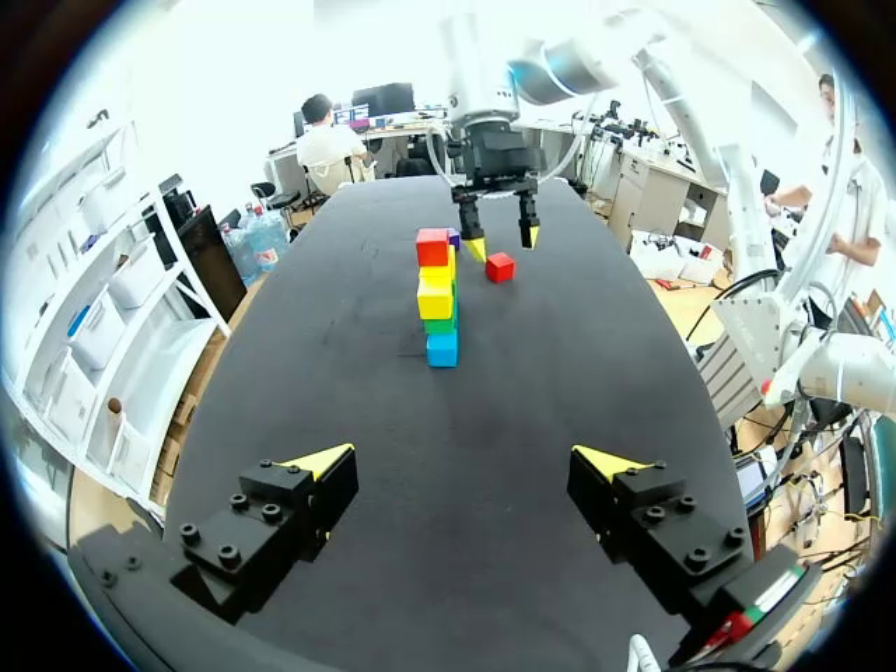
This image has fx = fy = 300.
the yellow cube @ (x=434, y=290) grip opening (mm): 33
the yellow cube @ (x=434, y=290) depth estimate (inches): 11
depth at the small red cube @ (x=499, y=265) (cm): 41
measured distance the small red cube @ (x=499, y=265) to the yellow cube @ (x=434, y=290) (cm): 17
